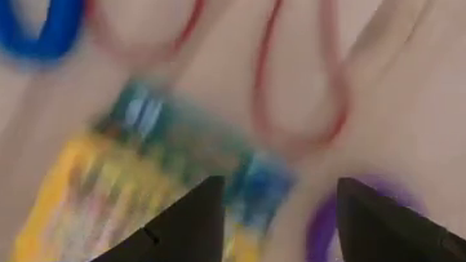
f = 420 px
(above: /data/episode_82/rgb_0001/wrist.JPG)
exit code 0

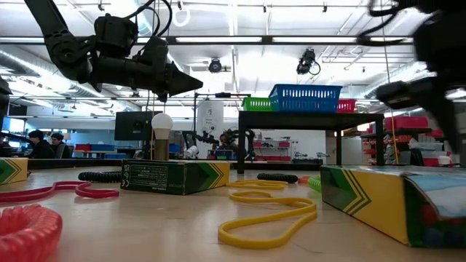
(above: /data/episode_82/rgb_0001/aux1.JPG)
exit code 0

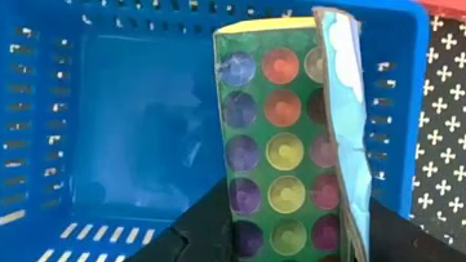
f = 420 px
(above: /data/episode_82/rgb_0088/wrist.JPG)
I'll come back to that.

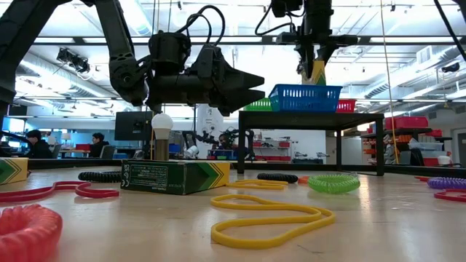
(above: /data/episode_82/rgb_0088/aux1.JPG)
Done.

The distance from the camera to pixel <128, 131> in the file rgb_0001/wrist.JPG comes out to 14.5 cm.
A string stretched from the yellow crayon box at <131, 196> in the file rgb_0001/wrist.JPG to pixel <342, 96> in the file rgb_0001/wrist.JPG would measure 7.8 cm.
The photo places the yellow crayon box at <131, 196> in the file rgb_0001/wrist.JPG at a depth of 13.1 cm.
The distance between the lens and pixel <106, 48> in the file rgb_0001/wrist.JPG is 15.0 cm.
